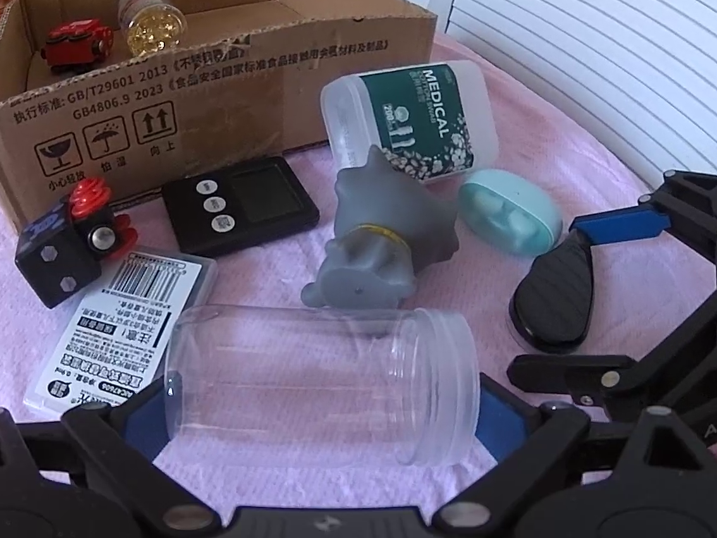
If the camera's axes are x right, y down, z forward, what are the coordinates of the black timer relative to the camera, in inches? (-1.6, -1.2, 8.9)
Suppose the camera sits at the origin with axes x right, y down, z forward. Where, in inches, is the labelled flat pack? (-3.3, 1.0, 6.8)
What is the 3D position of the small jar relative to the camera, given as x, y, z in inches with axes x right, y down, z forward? (-5.0, -7.1, 11.7)
